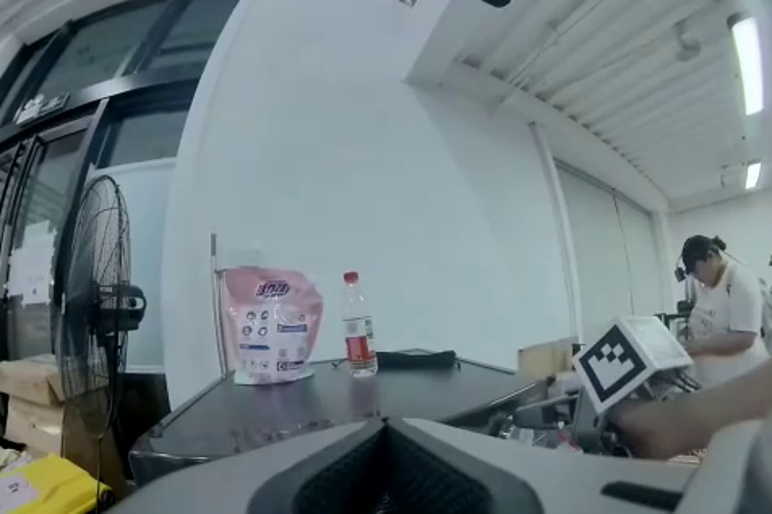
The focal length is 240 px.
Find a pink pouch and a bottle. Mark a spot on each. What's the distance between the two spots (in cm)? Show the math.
Pink pouch: pixel (271, 328), depth ≈ 48.6 cm
Bottle: pixel (357, 325), depth ≈ 49.9 cm
Difference across the image ≈ 18.1 cm
Depth difference = 49.9 − 48.6 = 1.3 cm
Distance = √(difference across the image² + depth difference²) = √(18.1² + 1.3²) = 18.1 cm
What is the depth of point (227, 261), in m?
0.878
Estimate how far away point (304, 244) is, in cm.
97.8
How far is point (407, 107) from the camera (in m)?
1.201
